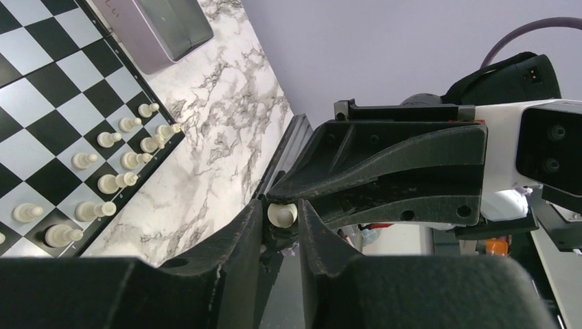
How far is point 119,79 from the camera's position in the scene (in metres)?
0.33

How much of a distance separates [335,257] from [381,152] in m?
0.10

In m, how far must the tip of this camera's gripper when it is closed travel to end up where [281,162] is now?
0.52

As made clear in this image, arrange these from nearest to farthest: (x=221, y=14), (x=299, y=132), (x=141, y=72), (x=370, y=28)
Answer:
(x=141, y=72)
(x=221, y=14)
(x=370, y=28)
(x=299, y=132)

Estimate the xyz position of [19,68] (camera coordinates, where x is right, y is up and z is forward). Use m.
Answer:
(-0.232, 0.084, 0.249)

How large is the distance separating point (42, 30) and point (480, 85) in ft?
1.25

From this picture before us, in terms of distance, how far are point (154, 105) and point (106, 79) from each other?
0.174ft

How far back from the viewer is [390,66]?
2.160 feet

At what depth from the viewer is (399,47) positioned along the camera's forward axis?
24.72 inches

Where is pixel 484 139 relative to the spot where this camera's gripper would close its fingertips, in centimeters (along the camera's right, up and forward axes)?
(11.0, 3.4, 0.9)

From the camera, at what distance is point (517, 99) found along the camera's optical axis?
0.21m

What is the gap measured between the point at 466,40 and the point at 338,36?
25.6 cm

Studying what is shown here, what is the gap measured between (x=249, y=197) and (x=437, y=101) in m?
0.37

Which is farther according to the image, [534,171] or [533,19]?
[533,19]

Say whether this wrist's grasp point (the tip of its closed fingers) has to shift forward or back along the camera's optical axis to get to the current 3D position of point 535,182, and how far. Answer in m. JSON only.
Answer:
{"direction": "forward", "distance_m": 0.020}

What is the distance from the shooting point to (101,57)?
312mm

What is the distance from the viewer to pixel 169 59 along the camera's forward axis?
355 millimetres

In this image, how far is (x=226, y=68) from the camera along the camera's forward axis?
1.750 feet

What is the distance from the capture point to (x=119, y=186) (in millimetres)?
284

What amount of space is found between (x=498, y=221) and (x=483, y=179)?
1.102 ft

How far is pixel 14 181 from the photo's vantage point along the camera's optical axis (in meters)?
0.23

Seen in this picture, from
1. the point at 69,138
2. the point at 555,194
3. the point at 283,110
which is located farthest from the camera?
the point at 283,110

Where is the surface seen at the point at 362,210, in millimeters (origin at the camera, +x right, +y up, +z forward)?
(39, -24, 169)

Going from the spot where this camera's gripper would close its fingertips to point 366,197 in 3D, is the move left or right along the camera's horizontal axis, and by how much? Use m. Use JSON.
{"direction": "right", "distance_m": 0.050}

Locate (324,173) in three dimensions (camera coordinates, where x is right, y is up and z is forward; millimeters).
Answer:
(17, -3, 168)

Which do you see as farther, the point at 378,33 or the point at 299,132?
the point at 299,132

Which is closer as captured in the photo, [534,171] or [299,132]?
[534,171]
